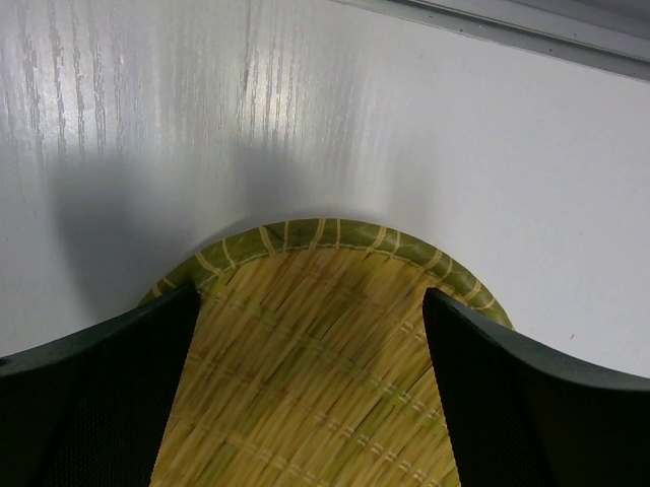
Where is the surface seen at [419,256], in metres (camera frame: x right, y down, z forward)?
(0.040, 0.004, 0.166)

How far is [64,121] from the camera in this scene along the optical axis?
0.404 feet

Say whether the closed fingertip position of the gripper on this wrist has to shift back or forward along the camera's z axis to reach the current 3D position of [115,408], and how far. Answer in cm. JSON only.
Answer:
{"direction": "back", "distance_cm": 5.6}

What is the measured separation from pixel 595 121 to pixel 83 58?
22.0 centimetres

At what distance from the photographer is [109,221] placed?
13.6cm

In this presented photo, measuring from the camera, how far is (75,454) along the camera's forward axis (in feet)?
0.260

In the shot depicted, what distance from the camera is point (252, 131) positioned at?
14.2 cm

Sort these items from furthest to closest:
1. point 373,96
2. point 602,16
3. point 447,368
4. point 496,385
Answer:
point 602,16 > point 373,96 > point 447,368 > point 496,385

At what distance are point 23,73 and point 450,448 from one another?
24.2 cm

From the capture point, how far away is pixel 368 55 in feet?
0.483

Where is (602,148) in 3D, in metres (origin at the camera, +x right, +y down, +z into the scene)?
(0.143, -0.050, 0.201)

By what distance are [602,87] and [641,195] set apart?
7.4 centimetres

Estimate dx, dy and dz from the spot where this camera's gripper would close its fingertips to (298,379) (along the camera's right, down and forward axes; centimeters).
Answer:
(-0.5, 3.9, 1.8)

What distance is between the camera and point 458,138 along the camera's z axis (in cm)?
17.1

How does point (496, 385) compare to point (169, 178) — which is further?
point (169, 178)

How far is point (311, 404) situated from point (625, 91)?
213 millimetres

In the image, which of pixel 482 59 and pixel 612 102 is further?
pixel 612 102

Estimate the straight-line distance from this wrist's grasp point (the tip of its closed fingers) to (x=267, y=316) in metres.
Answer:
0.019

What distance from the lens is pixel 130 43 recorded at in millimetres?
122

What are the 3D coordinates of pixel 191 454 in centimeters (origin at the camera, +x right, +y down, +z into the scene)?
(-5.4, 8.6, 16.2)

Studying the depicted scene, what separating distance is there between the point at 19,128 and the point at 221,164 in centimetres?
6.1

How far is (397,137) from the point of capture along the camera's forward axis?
161 millimetres

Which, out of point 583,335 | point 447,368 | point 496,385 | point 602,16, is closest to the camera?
point 496,385

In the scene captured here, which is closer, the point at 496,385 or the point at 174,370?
the point at 496,385

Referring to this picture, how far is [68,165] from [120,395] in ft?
0.253

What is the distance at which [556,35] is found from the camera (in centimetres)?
17.2

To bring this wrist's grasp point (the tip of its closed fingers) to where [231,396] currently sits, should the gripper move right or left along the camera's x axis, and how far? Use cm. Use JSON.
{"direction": "left", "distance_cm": 3.1}
